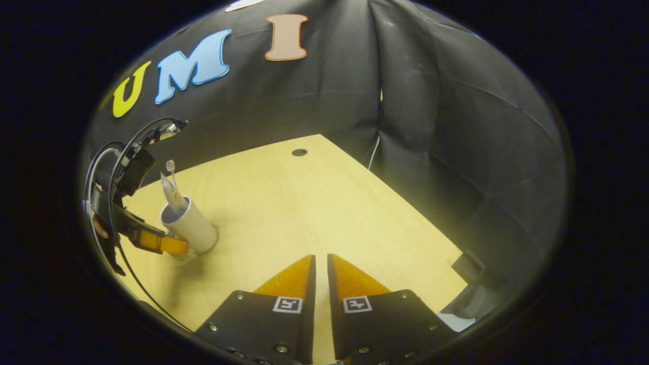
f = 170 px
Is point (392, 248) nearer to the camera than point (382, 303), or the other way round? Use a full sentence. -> Of point (382, 303) and point (392, 248), the shallower in depth is point (382, 303).
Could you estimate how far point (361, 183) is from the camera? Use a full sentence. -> Measured from the camera, point (361, 183) is 394 millimeters away.
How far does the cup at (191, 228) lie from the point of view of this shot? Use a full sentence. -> The photo places the cup at (191, 228) at a depth of 197 millimeters.
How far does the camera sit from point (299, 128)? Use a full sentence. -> From the lens, point (299, 128) is about 593 millimeters away.
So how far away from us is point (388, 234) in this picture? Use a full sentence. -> In this image, the depth of point (388, 234) is roughly 270 millimeters.
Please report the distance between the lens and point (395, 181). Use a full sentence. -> The camera's distance to point (395, 181) comes out to 645 millimeters.
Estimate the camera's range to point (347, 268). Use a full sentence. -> Relative to the camera, point (347, 268) sits at a depth of 120 millimeters.
